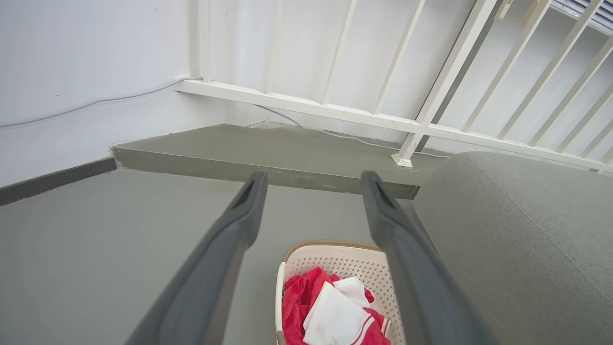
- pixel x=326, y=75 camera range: 38.5 in
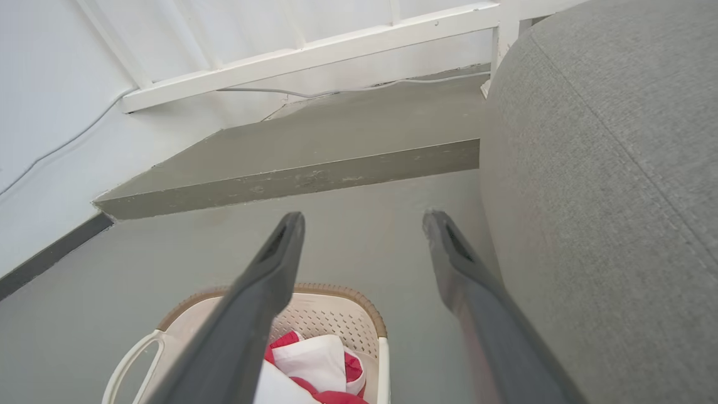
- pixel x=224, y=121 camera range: 34.6 in
